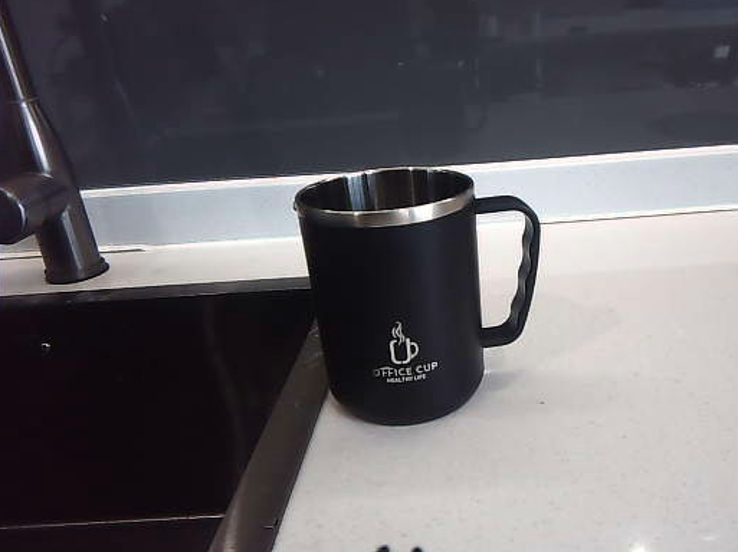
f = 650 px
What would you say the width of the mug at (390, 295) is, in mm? 116 millimeters
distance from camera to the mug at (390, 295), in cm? About 28.9 centimeters.
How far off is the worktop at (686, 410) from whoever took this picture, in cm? Somewhere near 32.0 centimeters.
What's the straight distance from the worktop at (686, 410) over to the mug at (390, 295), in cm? I get 15.5 centimeters.
